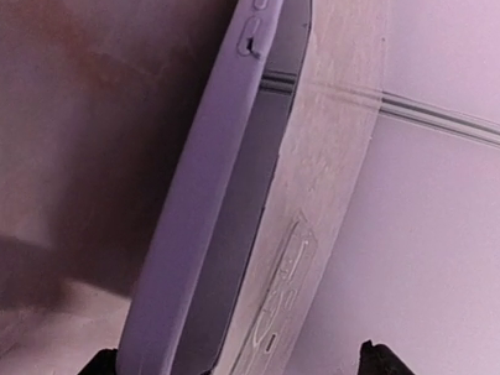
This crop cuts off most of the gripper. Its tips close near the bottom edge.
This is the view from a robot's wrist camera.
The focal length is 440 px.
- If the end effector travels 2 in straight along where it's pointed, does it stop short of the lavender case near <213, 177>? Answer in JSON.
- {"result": false}
